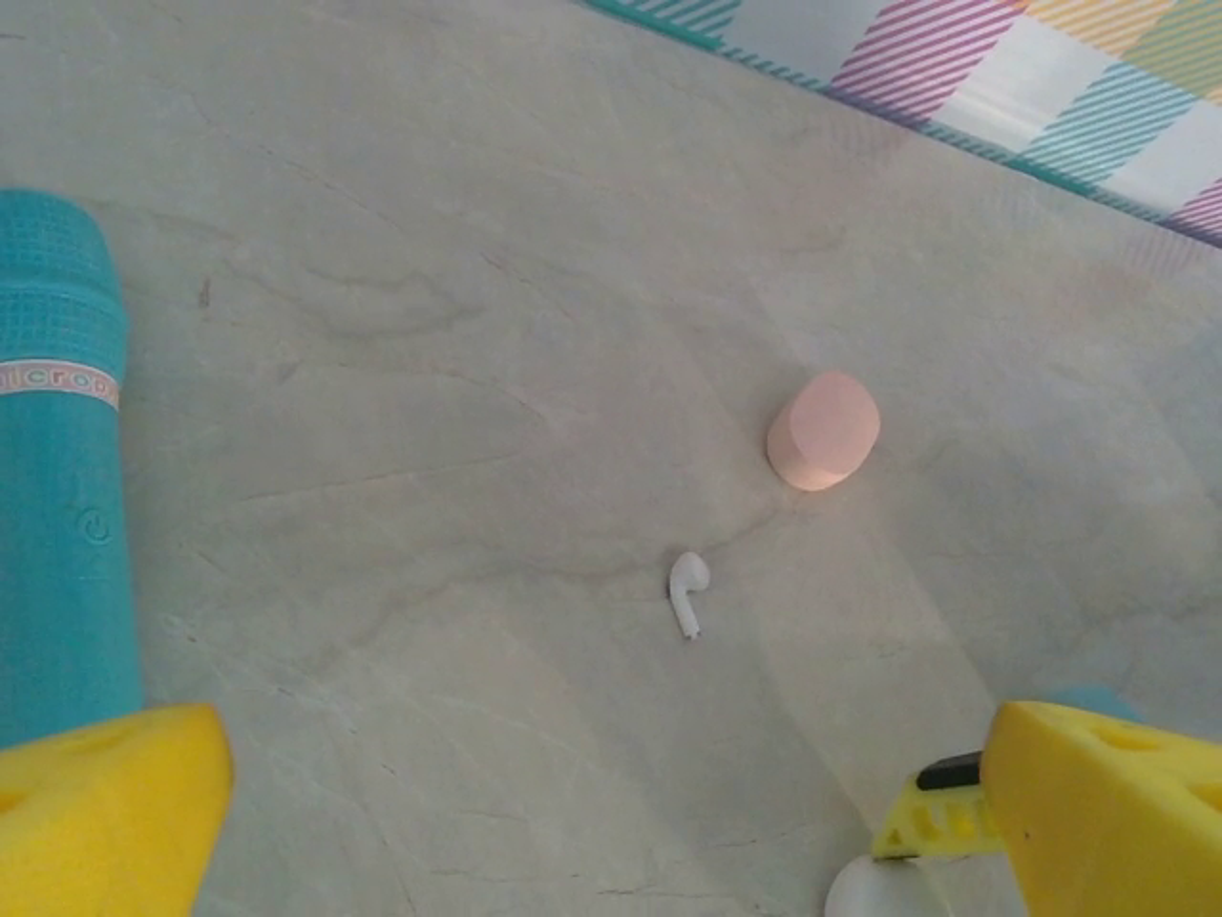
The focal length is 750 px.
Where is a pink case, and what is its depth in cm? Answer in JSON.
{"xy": [825, 430], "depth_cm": 33.0}
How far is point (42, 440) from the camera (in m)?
0.203
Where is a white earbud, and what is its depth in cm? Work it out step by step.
Pixel: (690, 572)
Endpoints: (689, 553), (689, 639)
Size in pixels = 639 − 553 = 86 px
True size ≈ 3.4 cm
Depth = focal length × true size / size in pixels = 750 × 3.4 / 86 = 29.7 cm
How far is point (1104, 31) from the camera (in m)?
0.495
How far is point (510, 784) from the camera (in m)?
0.243
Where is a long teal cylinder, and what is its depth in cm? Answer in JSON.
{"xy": [60, 478], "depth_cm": 20.2}
